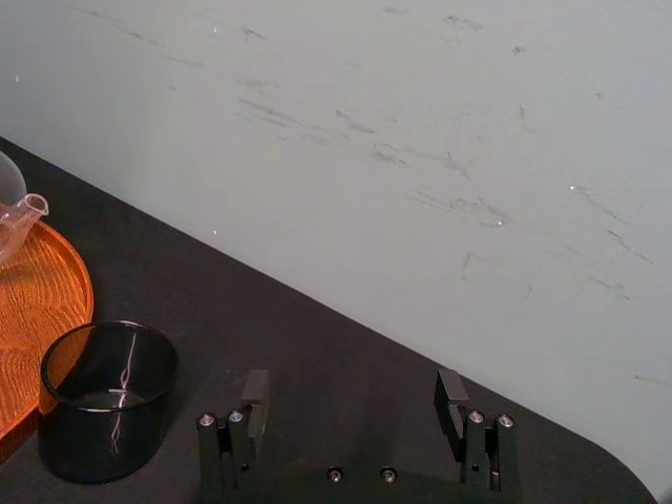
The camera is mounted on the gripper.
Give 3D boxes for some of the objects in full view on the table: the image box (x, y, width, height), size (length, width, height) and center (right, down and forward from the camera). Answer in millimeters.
1. black glass cup: [39, 321, 138, 162], [66, 63, 57], [-126, 83, 229] mm

